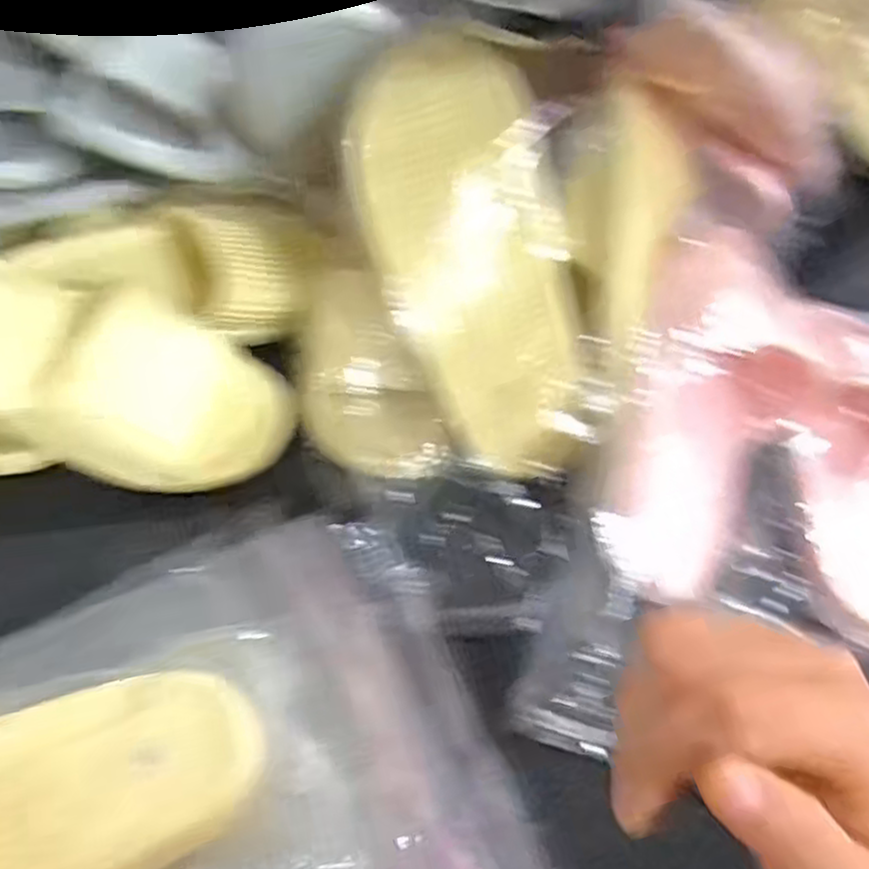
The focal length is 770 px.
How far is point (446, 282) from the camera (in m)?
0.42
